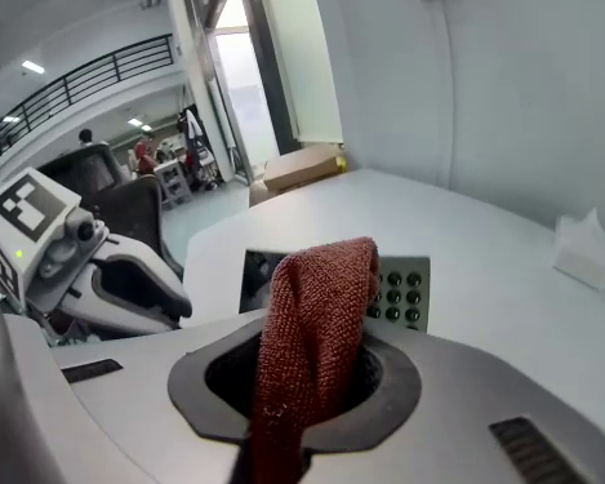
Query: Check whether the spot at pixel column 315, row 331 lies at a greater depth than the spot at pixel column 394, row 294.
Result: no
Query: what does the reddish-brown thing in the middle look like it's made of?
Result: textured woven fabric
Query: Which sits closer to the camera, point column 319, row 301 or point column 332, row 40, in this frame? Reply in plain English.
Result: The nearer one is point column 319, row 301.
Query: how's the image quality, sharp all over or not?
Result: It's a bit soft overall, and the doorway in the background is blown out.
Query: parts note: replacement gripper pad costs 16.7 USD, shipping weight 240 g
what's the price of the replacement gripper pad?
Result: The replacement gripper pad costs 16.7 USD.
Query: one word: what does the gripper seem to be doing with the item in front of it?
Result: Holding
